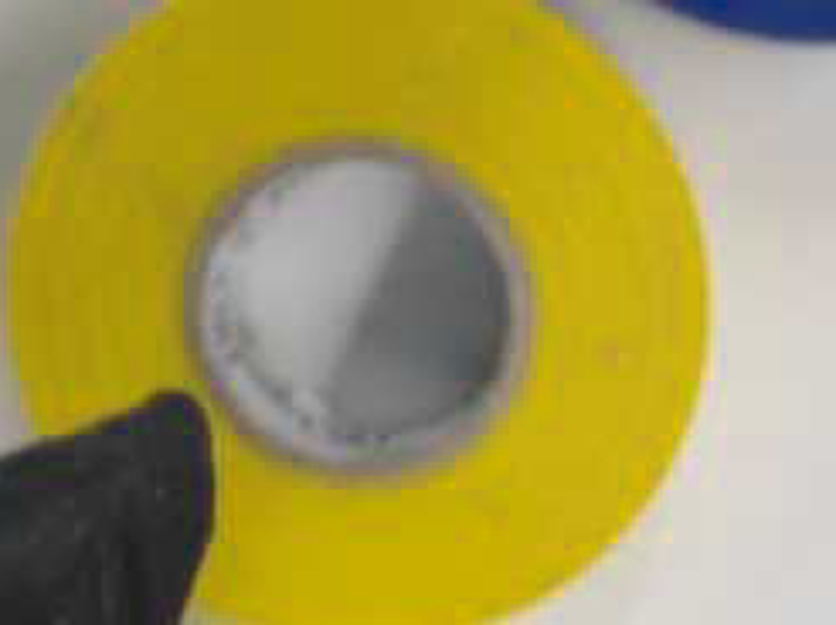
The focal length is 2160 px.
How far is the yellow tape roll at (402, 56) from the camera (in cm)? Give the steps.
Real size ≈ 7.3 cm
Edge pixels: (130, 35), (602, 546)
Apparent size = √((602 − 130)² + (546 − 35)²) = 696 px
Distance from the camera = focal length × real size / apparent size = 2160 × 7.3 / 696 = 22.7 cm
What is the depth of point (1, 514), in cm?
13.2
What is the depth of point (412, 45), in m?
0.224
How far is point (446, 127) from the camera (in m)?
0.226
